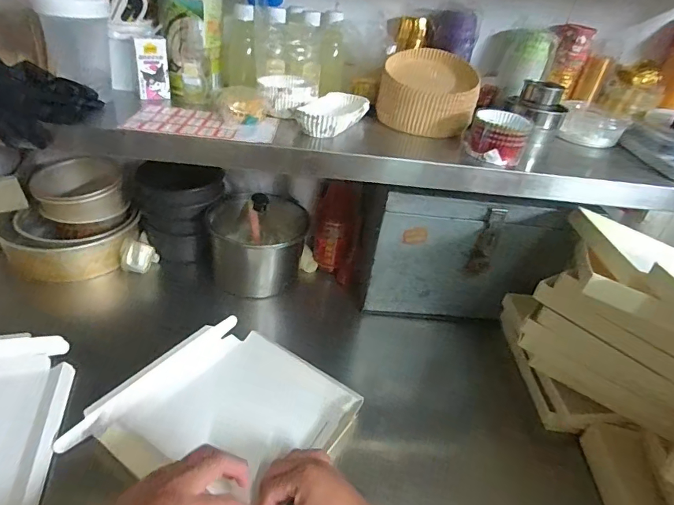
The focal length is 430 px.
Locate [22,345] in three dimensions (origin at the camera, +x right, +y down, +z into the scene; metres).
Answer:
(-0.457, 0.135, 0.591)

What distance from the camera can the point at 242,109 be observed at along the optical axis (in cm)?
59.6

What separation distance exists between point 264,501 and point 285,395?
18.6 centimetres

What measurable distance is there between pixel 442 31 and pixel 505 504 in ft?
2.36

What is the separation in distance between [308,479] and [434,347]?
45.7 centimetres

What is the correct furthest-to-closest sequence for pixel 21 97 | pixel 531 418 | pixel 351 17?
pixel 351 17 > pixel 531 418 > pixel 21 97

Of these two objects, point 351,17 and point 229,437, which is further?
point 351,17

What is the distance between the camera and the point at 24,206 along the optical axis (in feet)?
2.52

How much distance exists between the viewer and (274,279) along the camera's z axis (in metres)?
0.82

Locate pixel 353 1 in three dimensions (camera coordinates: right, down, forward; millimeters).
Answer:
(25, -426, 732)

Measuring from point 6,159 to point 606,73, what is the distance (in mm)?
1064

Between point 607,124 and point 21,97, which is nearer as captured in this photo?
point 21,97

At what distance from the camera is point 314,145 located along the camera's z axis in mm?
609

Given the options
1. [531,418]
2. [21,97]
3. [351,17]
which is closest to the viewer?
[21,97]

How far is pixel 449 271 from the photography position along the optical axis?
2.470ft

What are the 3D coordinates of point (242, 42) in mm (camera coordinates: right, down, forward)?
(-154, -335, 677)

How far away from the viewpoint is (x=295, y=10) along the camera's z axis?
70.4 cm

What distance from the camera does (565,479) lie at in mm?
595

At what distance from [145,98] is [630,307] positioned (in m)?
0.70

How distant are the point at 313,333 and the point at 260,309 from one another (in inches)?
5.33

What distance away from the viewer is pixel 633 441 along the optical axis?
560 mm

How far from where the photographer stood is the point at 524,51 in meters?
0.74

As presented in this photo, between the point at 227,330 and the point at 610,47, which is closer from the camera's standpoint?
the point at 227,330
